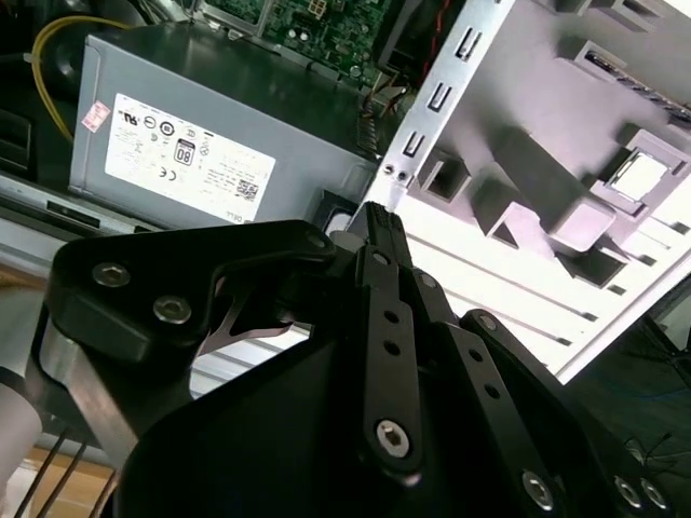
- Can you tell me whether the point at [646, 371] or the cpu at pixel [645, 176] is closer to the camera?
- the cpu at pixel [645, 176]
